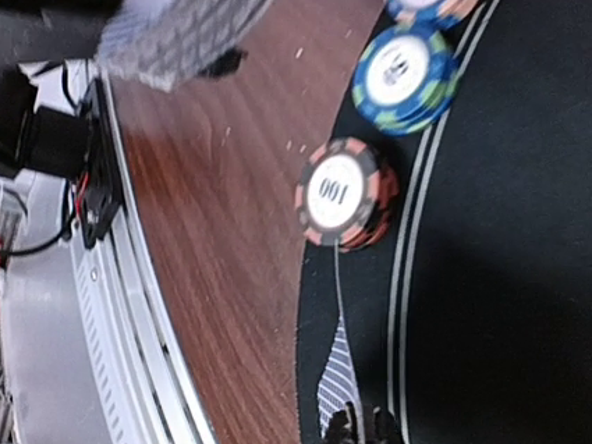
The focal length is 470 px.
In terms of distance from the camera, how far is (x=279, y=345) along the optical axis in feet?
0.66

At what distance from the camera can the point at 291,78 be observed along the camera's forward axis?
224mm

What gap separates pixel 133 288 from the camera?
12.47 inches

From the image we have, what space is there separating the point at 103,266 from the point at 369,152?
0.27 m

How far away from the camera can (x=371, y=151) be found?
162 millimetres

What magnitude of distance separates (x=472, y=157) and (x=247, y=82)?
14.9 cm

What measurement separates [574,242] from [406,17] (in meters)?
0.10

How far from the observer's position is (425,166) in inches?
6.19

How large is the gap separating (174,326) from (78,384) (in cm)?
18.3

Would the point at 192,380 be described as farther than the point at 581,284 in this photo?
Yes

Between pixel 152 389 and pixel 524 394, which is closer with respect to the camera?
pixel 524 394

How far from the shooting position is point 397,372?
15.3 cm

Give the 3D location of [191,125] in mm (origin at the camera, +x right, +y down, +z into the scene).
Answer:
(-67, -60, 291)

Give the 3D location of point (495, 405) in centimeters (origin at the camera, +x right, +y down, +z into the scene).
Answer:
(5.8, 5.6, 12.6)

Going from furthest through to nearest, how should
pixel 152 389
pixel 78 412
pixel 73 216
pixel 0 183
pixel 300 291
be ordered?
pixel 0 183
pixel 73 216
pixel 78 412
pixel 152 389
pixel 300 291

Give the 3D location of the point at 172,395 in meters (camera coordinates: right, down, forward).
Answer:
(-0.074, 0.103, 0.262)

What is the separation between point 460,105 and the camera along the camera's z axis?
150 mm

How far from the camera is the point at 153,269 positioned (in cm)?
29.8

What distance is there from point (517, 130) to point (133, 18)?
11.4 centimetres

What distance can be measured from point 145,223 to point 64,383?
21.6 cm

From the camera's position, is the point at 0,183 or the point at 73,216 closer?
the point at 73,216

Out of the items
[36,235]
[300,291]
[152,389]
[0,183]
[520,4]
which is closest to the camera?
[520,4]

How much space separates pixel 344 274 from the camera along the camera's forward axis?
177 millimetres
